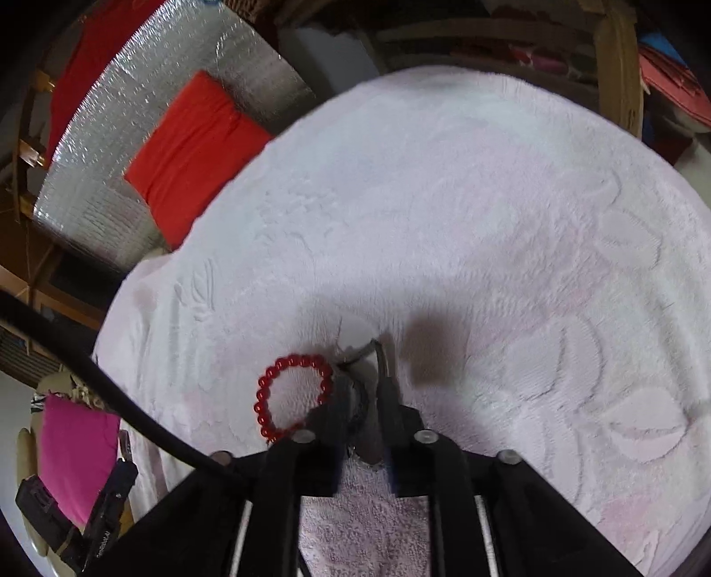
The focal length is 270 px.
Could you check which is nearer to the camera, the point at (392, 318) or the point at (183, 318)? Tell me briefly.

Closer: the point at (392, 318)

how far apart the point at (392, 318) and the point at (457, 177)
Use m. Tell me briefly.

Just about 0.11m.

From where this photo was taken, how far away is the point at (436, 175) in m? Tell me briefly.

Looks like 0.18m.

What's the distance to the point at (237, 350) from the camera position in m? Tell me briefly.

Maybe 0.22m.

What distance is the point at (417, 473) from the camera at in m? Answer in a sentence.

Its depth is about 0.07m.

